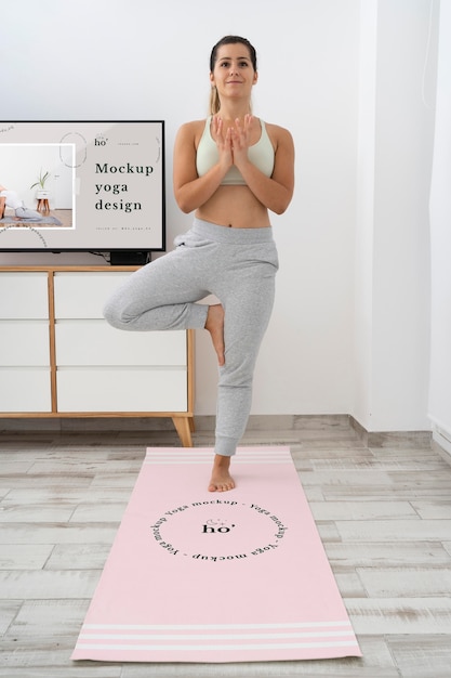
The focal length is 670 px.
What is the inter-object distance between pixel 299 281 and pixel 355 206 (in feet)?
1.45

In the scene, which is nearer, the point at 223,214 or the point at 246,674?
the point at 246,674

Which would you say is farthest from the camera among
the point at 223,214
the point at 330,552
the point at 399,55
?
the point at 399,55

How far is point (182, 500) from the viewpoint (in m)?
2.25

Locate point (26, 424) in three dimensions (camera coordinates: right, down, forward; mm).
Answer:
(-980, 418, 3293)

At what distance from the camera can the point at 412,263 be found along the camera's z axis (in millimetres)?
2900

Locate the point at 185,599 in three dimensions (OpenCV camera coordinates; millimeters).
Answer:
(-96, 621, 1597)

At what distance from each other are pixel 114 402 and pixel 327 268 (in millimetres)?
1191

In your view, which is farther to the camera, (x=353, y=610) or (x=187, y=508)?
(x=187, y=508)

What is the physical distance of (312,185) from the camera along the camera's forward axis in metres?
3.16

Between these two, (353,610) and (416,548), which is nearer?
(353,610)

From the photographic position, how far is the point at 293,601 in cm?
158

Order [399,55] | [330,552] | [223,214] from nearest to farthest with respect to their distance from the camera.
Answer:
1. [330,552]
2. [223,214]
3. [399,55]

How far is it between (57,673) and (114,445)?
1.70 meters

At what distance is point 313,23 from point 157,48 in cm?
73

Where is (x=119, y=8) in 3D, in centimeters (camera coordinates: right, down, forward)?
(-49, -152, 309)

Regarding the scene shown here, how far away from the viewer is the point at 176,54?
3104 mm

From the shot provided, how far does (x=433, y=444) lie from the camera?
2.91 m

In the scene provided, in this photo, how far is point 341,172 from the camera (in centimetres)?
316

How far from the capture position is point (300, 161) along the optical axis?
10.3 ft

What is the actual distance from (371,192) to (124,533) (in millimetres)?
1794

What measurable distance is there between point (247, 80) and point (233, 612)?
1608mm

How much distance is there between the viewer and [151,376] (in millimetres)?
2877
